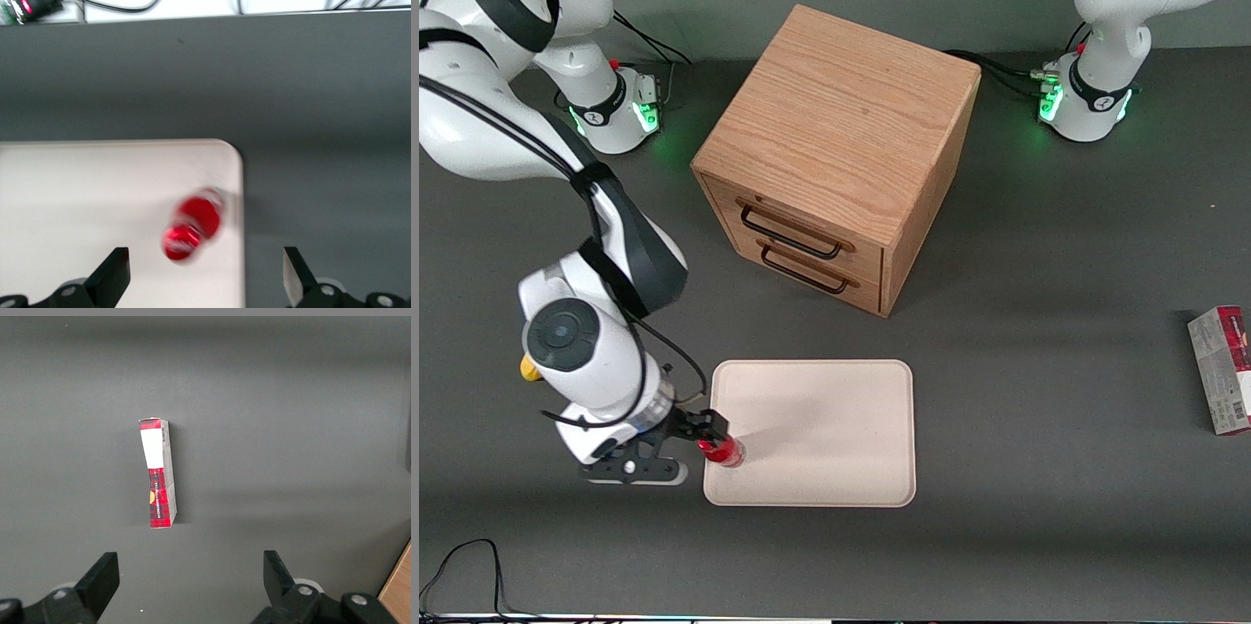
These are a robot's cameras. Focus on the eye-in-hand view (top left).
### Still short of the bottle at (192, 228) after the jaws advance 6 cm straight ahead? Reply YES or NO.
YES.

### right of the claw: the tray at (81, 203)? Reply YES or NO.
NO.

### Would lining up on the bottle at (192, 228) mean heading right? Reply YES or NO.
NO.

